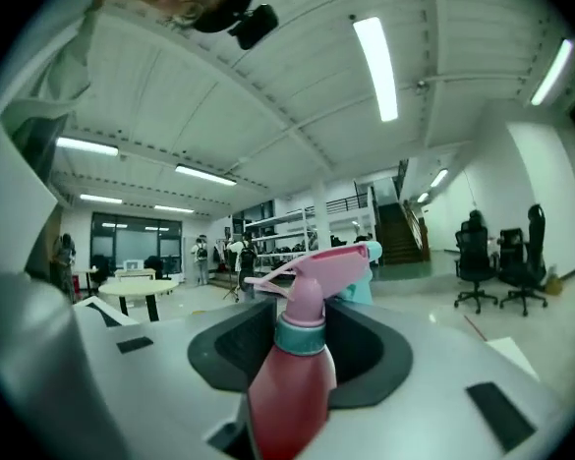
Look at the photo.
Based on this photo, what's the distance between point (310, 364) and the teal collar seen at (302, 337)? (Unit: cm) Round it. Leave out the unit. 2
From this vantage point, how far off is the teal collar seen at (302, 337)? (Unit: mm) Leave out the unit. 81
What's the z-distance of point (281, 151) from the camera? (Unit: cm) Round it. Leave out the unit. 275
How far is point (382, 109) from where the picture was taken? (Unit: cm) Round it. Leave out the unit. 126
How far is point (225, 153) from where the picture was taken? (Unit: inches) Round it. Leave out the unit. 103
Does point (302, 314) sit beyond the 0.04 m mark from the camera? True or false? True
